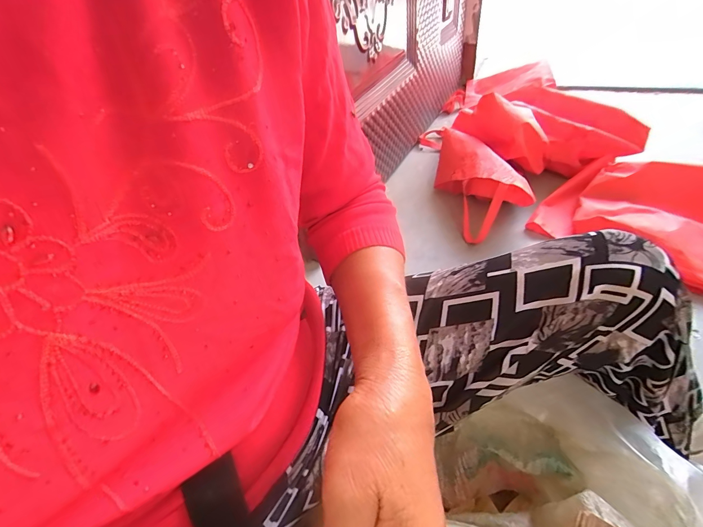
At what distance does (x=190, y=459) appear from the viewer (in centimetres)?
19.2

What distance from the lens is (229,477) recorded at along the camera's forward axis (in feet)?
0.706

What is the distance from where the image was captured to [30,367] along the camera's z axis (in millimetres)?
129

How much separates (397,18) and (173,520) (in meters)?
1.208

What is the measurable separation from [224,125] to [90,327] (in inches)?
4.11

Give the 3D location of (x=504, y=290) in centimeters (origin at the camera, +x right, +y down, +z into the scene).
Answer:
(13.6, 2.4, 29.9)

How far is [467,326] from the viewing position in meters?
0.301

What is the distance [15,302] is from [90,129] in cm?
6.7

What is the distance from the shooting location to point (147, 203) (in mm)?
148

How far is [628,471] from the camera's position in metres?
0.300

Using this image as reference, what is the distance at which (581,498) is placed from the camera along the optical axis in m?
0.273

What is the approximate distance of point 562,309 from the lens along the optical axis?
0.271 m

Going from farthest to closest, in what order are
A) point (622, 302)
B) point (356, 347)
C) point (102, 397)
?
point (622, 302) → point (356, 347) → point (102, 397)

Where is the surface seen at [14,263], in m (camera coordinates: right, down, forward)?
(-0.116, 0.000, 0.116)

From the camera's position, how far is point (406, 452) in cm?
16.1

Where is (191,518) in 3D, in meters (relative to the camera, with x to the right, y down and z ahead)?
(-0.098, 0.155, 0.205)

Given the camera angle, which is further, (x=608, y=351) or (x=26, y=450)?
(x=608, y=351)

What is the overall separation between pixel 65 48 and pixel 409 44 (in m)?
1.142

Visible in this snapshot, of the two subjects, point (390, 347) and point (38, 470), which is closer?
point (38, 470)

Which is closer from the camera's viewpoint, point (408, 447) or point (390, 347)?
point (408, 447)

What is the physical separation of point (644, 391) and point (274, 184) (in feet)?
1.294

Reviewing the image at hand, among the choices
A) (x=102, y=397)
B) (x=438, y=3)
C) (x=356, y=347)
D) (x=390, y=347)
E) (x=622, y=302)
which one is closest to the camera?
(x=102, y=397)

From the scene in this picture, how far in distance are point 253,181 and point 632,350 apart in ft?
1.077
